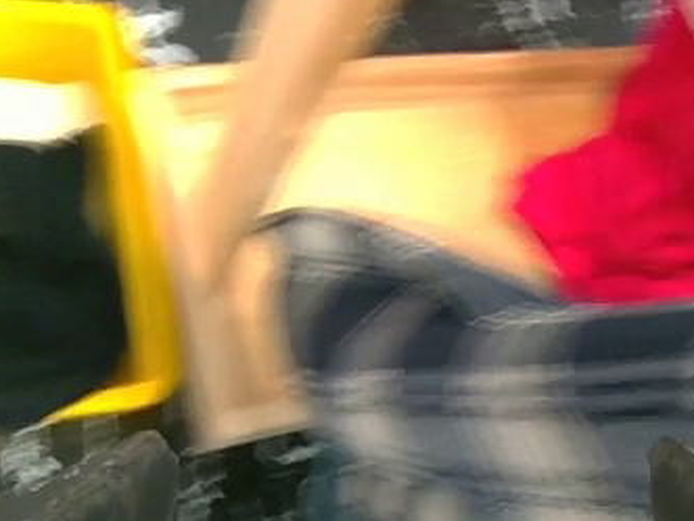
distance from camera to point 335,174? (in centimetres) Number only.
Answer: 60.4
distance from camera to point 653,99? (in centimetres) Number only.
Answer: 65.6
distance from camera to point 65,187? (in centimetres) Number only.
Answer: 51.0
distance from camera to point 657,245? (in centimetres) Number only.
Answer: 61.7
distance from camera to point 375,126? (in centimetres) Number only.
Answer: 62.7
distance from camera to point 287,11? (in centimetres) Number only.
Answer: 29.5
